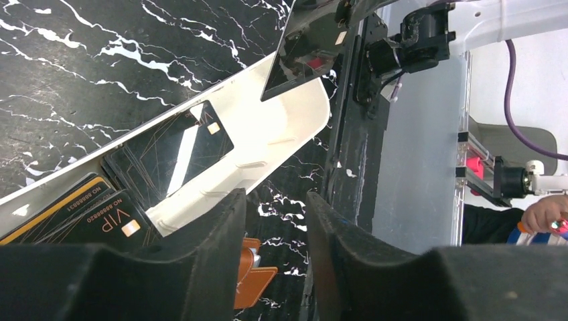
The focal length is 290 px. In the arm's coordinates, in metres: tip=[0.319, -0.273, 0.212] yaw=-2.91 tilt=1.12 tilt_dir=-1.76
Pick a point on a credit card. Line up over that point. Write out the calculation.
Credit card: at (67, 205)
Going straight down, the gripper lands at: (175, 193)
Offset right in the image: about -0.077 m
Offset up in the image: about -0.008 m
Image right, in the arm's axes = (cos(yaw), sin(yaw)) = (cos(-2.91), sin(-2.91)) = (-0.973, -0.230)
Image up, in the arm's axes = (-sin(yaw), cos(yaw)) = (0.230, -0.973)
Move = offset right * image right + offset up * image up = -0.077 * (-0.973, -0.230) + (-0.008) * (0.230, -0.973) = (0.073, 0.025) m
New position = tip + move = (0.319, -0.273) + (0.073, 0.025) = (0.392, -0.248) m
Length of the move = sqrt(0.073^2 + 0.025^2) = 0.077 m
Already lined up (within 0.02 m)? 0.077 >= 0.02, so no
